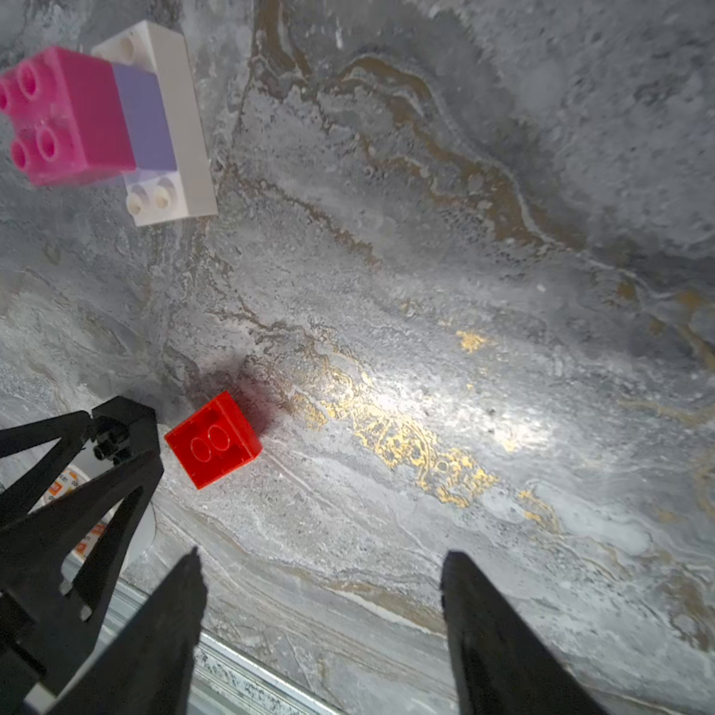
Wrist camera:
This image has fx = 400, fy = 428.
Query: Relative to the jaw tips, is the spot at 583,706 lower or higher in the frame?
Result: lower
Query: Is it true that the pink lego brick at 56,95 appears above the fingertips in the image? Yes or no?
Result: yes
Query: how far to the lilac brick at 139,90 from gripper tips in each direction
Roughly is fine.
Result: left by 0.07 m, up by 0.10 m, forward by 0.10 m
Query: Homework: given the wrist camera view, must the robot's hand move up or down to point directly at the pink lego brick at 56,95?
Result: up
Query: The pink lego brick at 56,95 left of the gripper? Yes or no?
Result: yes
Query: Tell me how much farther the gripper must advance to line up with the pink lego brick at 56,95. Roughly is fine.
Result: approx. 0.08 m
